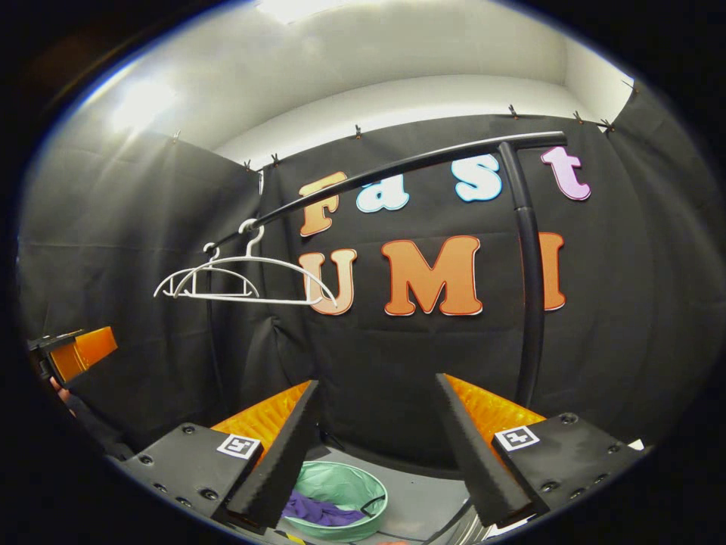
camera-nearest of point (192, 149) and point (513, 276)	point (513, 276)
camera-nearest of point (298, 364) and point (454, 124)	point (454, 124)
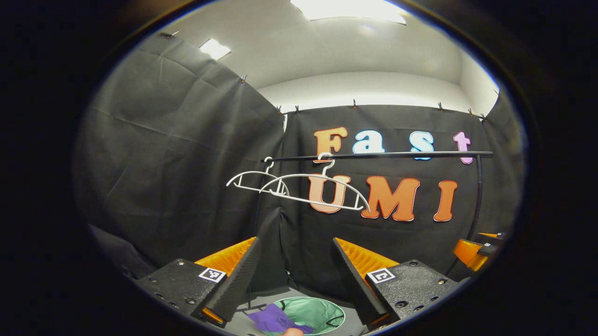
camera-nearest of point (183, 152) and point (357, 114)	point (183, 152)
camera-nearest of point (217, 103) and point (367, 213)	point (217, 103)
